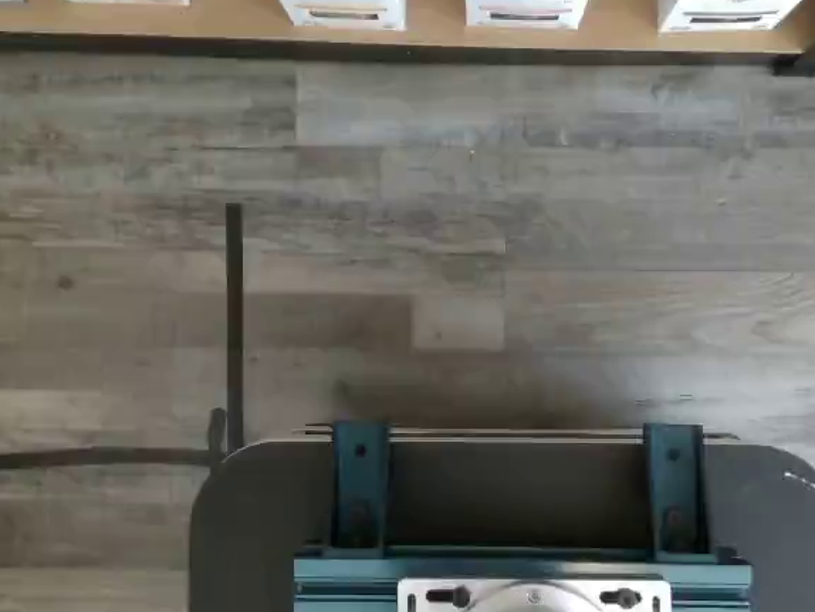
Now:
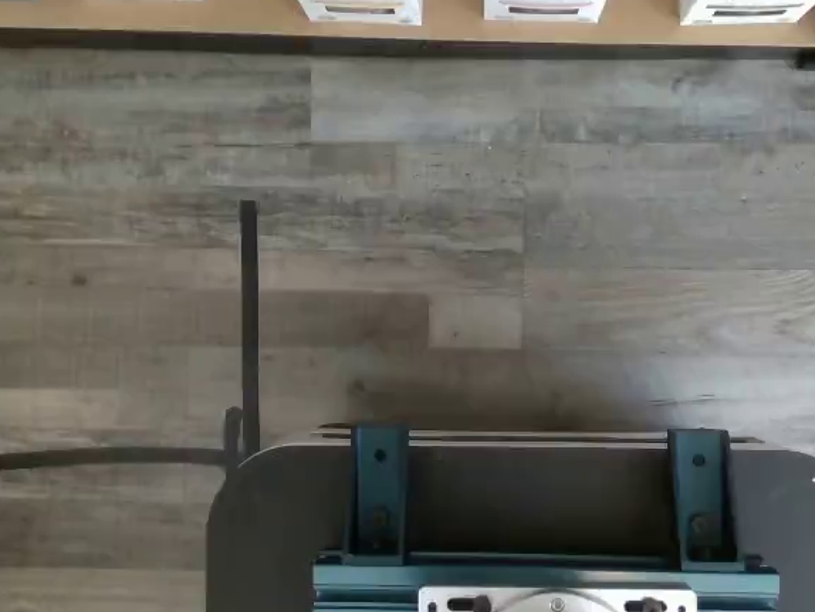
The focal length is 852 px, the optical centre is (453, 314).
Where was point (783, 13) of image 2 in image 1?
[758, 20]
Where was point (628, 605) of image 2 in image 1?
[603, 596]
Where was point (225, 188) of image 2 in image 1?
[210, 190]
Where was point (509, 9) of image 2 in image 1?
[490, 15]
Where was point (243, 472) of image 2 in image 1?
[225, 466]
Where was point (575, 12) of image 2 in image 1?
[555, 18]
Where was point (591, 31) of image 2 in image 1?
[571, 38]
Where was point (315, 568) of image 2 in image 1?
[297, 561]
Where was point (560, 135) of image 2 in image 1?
[541, 140]
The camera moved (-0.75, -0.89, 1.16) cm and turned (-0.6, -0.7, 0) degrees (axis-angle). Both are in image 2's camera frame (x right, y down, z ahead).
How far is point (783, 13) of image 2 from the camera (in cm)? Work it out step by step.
In image 1: (758, 20)
Lens distortion: small
Without the rotation = (758, 20) rotated by (0.6, 0.7, 0) degrees = (771, 9)
Disparity in x = 771 - 783 = -12 px
Pixels from centre = 771 - 453 = 318 px
Depth = (focal length * move right - pixels from centre * move ahead) / disparity = (852 * (-0.75) - 318 * 1.16) / (-12) = (-639 - 368.88) / (-12) = -1007.88 / (-12) = 84.0 cm
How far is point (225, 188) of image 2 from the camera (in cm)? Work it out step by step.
In image 1: (210, 190)
Lens distortion: small
Without the rotation = (210, 190) rotated by (0.6, 0.7, 0) degrees = (221, 181)
Disparity in y = 181 - 188 = -7 px, too small to triangulate
Estimated depth: about 99.6 cm
